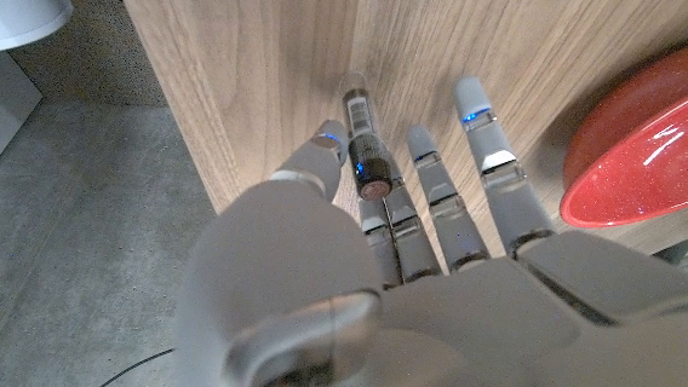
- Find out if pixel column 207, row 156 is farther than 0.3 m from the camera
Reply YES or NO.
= NO
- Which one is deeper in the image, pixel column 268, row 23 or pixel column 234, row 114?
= pixel column 234, row 114
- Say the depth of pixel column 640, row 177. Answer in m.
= 0.225
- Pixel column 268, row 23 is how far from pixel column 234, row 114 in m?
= 0.060
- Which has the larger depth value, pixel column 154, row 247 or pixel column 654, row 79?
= pixel column 154, row 247
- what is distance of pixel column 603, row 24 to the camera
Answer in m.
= 0.154
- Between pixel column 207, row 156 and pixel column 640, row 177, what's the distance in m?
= 0.364
